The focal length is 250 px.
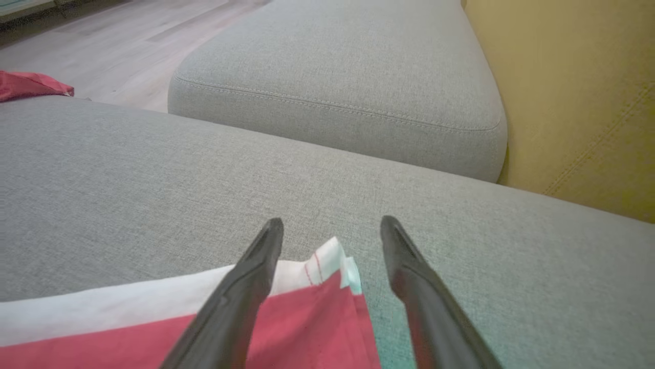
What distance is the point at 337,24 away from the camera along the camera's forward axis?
1.568 ft

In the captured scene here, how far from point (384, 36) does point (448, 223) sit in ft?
1.382

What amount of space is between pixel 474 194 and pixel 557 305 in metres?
0.091

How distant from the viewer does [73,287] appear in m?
0.130

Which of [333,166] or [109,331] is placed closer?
[109,331]

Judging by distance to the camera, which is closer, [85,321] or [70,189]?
[85,321]

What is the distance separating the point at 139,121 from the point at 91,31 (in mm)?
2186

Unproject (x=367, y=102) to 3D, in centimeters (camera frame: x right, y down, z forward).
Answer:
(5.5, -14.1, 34.5)

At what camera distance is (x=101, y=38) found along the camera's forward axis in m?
1.484

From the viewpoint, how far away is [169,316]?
119 mm

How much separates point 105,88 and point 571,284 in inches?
61.79

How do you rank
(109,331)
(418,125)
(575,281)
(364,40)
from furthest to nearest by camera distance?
(364,40)
(418,125)
(575,281)
(109,331)

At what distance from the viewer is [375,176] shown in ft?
0.669

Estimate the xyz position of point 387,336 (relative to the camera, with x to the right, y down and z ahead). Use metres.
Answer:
(0.028, 0.062, 0.119)

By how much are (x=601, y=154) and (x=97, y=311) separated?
0.455 metres

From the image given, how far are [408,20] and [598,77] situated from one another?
1.276 ft

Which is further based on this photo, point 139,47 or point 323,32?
point 139,47

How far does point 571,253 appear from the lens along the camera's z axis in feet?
0.523

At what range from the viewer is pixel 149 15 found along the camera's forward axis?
176.4cm

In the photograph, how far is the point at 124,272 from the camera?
137mm

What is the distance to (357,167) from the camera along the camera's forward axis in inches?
8.28

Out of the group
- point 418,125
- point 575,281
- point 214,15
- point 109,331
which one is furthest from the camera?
point 214,15

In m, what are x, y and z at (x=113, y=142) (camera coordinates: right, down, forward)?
(-0.194, -0.056, 0.222)
